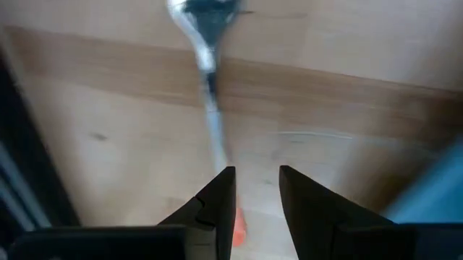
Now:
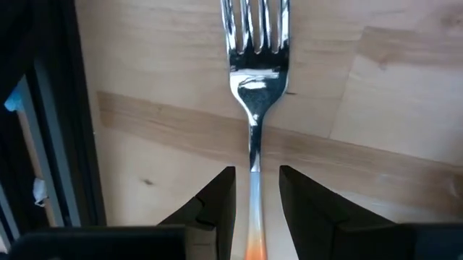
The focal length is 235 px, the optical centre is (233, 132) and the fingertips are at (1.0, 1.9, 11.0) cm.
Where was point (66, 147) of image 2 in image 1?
out of view
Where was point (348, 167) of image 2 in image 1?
[313, 98]
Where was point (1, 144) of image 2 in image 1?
out of view
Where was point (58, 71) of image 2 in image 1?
out of view
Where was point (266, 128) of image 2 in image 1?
[221, 61]
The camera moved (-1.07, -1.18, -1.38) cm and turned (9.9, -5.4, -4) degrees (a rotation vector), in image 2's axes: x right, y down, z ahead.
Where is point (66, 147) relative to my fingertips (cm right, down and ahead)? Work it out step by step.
Same point in image 1: out of view, so can't triangulate
Depth ≈ 13.9 cm
Right of the camera = (x − centre x) × depth ÷ focal length = (66 − 233) × 13.9 ÷ 235 = -9.9 cm
Down from the camera = (y − centre y) × depth ÷ focal length = (147 − 132) × 13.9 ÷ 235 = 0.9 cm
From the fingertips = (right, down, depth) − fingertips = (-9.9, 0.9, 13.9) − (1.0, 1.9, 11.0) = (-10.9, -1.0, 2.9) cm
Is that point where the fingertips would close? no
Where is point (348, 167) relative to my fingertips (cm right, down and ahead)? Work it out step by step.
Same point in image 1: (313, 98)
Lens distortion: small
With the camera's turn undone = (313, 98) rotated by (-9.9, 5.4, 4) degrees = (339, 145)
Shift in y = 145 − 167 = -22 px
Pixels from centre = 145 − 132 = 13 px
Depth = (focal length × move down − pixels from centre × move ahead) ÷ shift = (235 × (-1.18) − 13 × (-1.38)) ÷ (-22) = (-277.3 − (-17.94)) ÷ (-22) = -259.36 ÷ (-22) = 11.8 cm
Right of the camera = (x − centre x) × depth ÷ focal length = (348 − 233) × 11.8 ÷ 235 = 5.8 cm
Down from the camera = (y − centre y) × depth ÷ focal length = (167 − 132) × 11.8 ÷ 235 = 1.8 cm
From the fingertips = (right, down, depth) − fingertips = (5.8, 1.8, 11.8) − (1.0, 1.9, 11.0) = (4.8, -0.1, 0.8) cm
Is that point where the fingertips would close? maybe
